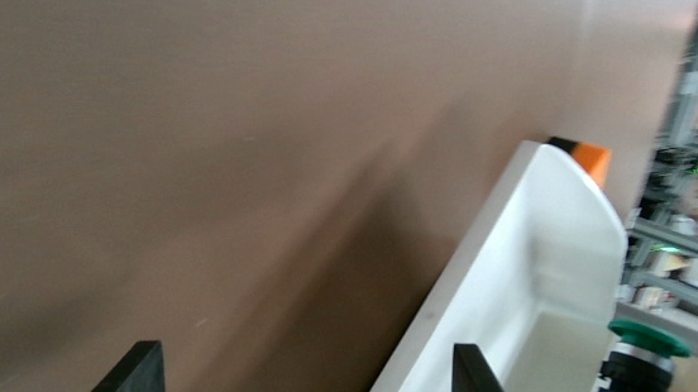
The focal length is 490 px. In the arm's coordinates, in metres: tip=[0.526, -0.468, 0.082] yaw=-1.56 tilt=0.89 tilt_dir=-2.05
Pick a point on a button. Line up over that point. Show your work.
Button: pixel (648, 343)
Spot straight below the gripper: (167, 267)
Error right in the picture ≈ 0.274 m
Error up in the picture ≈ -0.145 m
Picture right, in the arm's axes = (cos(yaw), sin(yaw)) = (cos(-1.56), sin(-1.56)) = (0.011, -1.000)
Picture up, in the arm's axes = (-sin(yaw), cos(yaw)) = (1.000, 0.011)
Move = error right · picture right + error up · picture up = 0.274 · (0.011, -1.000) + (-0.145) · (1.000, 0.011) = (-0.142, -0.276) m
Target = tip + move = (0.526, -0.468) + (-0.142, -0.276) = (0.384, -0.744) m
Distance to move = √((-0.142)² + (-0.276)²) = 0.310 m
Lined up before the move (within 0.02 m)? 0.310 ≥ 0.02, so no
